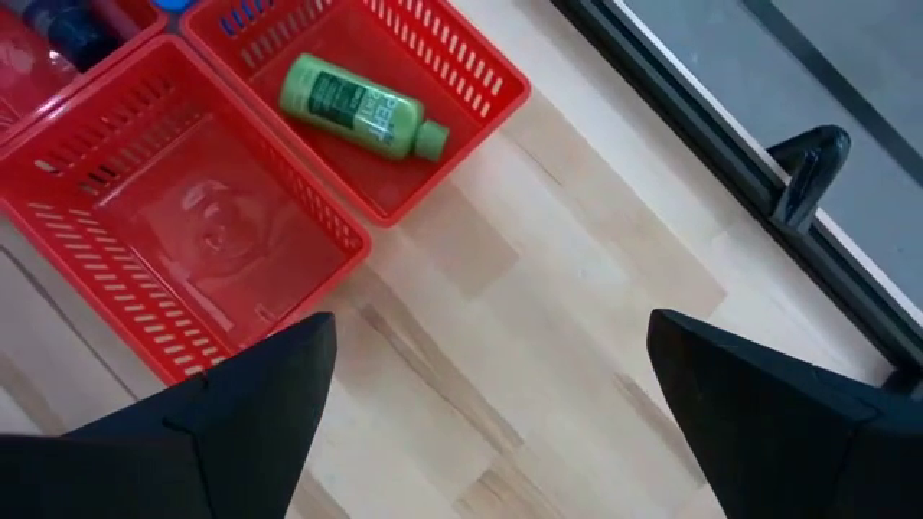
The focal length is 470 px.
The red basket at <170, 208> left of the gripper? Answer in JSON. -> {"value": true}
lateral/vertical alignment correction for the green bottle
Give it in centimetres. Answer in JSON. Use signs: + is left and down. -> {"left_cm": 8.1, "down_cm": -4.6}
Along the approach vector, what's the offset from the TCP to the green bottle in centimetres? Answer in JSON. -> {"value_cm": 18.4}
Let me know the depth of the red basket at <170, 208>. Give it in centimetres. Answer in JSON. -> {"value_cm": 27.3}
